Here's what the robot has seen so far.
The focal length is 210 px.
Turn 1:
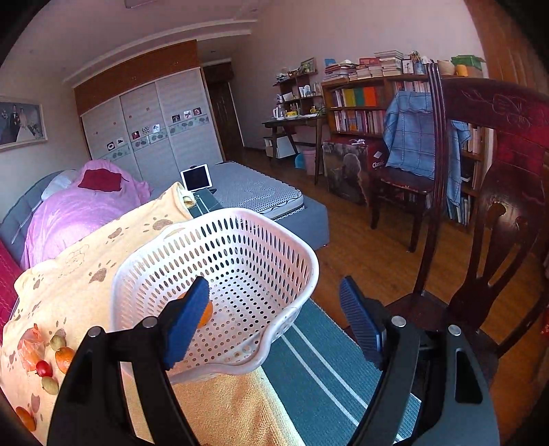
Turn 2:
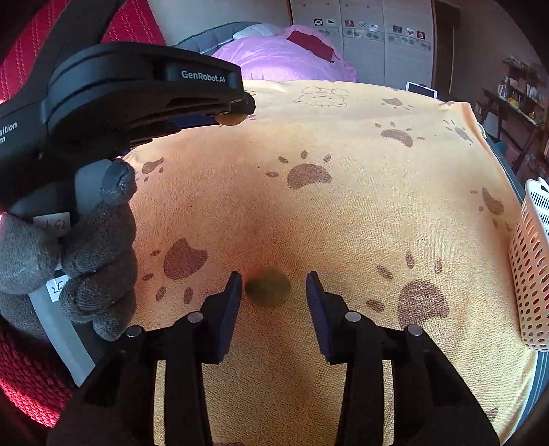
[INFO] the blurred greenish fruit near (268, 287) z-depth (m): 0.14
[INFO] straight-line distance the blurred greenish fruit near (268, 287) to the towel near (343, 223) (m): 0.08
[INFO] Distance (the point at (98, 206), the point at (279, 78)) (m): 1.02
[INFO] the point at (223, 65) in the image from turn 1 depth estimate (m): 4.13
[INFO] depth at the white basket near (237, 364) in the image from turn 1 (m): 0.09
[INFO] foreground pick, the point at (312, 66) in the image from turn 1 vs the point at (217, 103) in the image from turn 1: point at (312, 66) in the image from turn 1
